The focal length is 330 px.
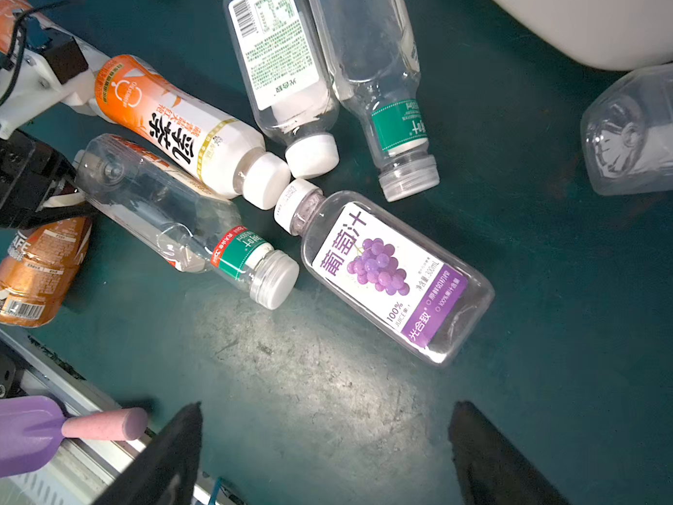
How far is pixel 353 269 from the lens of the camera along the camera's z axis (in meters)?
0.23

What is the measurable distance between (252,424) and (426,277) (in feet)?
0.65

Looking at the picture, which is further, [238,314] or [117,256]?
[117,256]

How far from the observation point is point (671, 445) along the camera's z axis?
0.22 m

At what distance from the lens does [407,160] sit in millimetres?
221

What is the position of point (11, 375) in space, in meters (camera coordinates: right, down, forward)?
(-0.363, 0.127, 0.354)

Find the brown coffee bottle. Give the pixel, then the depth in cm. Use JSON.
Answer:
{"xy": [37, 274], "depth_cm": 28.7}

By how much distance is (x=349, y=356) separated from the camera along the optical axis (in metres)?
0.27

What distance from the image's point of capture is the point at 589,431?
0.758 feet

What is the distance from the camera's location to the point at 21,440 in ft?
1.12

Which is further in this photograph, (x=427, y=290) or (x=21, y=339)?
(x=21, y=339)

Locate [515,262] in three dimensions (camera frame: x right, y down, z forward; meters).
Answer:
(0.127, 0.006, 0.241)

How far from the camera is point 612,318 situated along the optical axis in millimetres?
227

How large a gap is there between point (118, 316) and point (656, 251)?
1.476 ft

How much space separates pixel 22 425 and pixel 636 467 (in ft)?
1.78

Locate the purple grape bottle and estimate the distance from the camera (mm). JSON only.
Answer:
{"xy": [391, 274], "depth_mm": 223}

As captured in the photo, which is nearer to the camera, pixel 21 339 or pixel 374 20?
pixel 374 20

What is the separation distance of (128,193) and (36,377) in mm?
263

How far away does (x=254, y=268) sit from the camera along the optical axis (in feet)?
0.78
